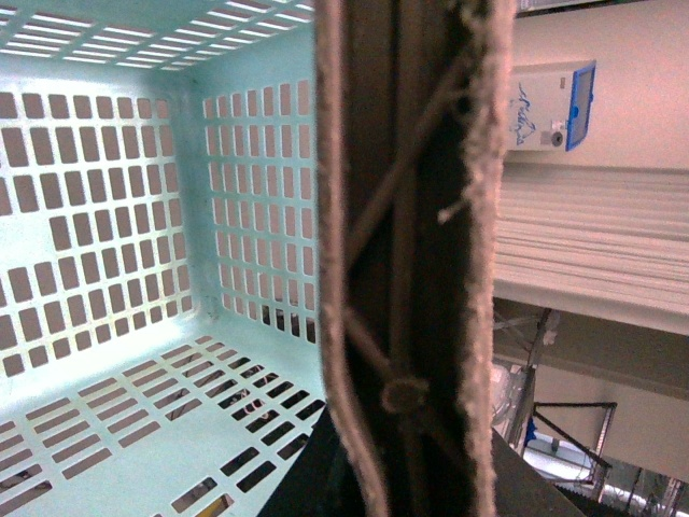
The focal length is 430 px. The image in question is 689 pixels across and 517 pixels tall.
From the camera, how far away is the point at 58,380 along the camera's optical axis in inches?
11.45

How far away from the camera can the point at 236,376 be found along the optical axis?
1.028ft

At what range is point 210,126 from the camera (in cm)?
30.7

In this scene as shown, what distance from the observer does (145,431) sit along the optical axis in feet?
0.884

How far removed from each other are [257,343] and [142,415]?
95 millimetres

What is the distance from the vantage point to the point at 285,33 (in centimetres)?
24.1

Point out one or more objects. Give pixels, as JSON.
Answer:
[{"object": "dark form", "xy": [307, 478]}]

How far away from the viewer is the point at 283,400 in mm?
292

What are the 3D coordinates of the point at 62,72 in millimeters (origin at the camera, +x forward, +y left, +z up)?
(253, 167, 114)

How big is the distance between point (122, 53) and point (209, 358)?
21.5 centimetres

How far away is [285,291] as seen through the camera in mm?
314

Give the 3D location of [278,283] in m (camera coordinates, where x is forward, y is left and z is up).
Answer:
(0.316, 0.048, -0.014)

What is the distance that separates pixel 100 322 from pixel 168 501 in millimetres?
142

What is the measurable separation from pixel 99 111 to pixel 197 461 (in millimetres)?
228

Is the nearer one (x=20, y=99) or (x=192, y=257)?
(x=20, y=99)

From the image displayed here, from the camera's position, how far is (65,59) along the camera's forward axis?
0.822 feet

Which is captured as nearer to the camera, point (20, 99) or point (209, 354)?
point (20, 99)
